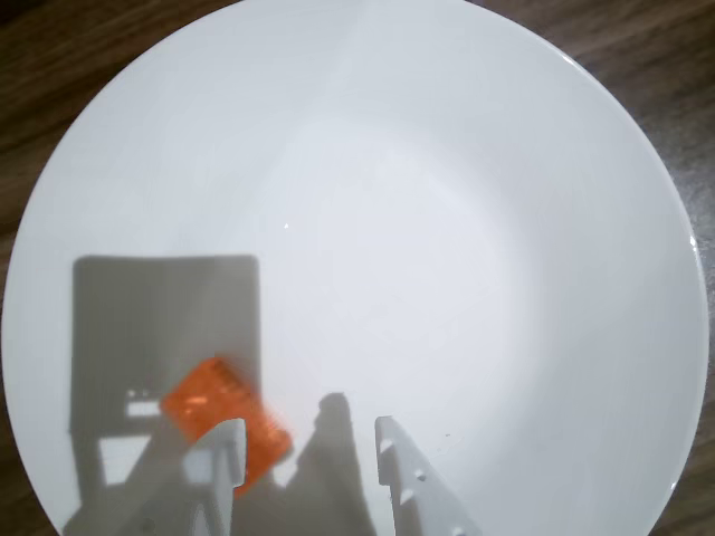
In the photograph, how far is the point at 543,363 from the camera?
0.11 m

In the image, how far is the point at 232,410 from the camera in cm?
10.8

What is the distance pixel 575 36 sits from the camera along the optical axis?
0.377 feet

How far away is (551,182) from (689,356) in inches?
2.06

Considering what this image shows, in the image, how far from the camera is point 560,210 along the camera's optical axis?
0.10 metres

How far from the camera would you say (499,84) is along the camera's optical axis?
0.10 m

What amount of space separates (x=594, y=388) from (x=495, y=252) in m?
0.04

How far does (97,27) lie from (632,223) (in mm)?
173

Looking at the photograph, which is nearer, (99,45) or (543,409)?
(543,409)

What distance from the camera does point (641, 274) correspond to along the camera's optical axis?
0.10 m

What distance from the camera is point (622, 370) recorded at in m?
0.10

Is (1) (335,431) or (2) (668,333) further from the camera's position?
(1) (335,431)

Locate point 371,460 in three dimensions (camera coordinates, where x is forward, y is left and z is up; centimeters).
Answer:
(11.3, -1.3, -4.9)

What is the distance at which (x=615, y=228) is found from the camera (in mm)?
98

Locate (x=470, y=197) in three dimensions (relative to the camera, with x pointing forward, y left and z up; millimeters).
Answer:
(116, -43, 29)

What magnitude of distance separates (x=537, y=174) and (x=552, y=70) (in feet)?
0.08

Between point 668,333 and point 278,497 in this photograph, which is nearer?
point 668,333

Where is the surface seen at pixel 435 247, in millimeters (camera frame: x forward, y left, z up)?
(122, -34, 14)

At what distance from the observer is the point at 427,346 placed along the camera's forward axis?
0.12 m

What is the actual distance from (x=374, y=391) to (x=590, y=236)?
0.238 ft

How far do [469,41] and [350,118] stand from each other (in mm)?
35
